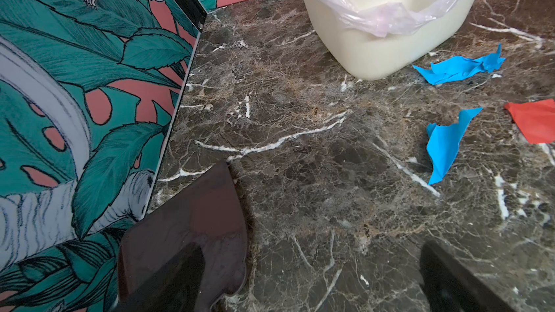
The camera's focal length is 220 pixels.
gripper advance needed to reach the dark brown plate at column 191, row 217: 15 cm
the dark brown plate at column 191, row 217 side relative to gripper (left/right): left
